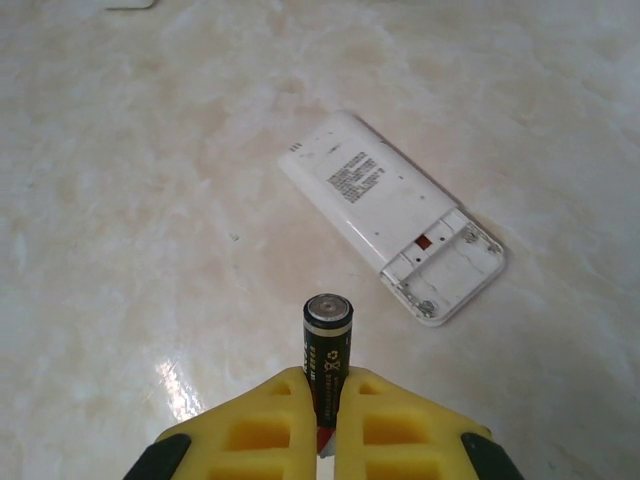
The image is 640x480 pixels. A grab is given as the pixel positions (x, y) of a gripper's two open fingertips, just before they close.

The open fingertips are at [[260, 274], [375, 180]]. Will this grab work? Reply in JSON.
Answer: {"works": false, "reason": "finger_hits_object"}

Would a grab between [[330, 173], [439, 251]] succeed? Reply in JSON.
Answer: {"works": false, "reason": "too_narrow"}

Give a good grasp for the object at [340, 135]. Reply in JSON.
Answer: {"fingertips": [[328, 254], [431, 167]]}

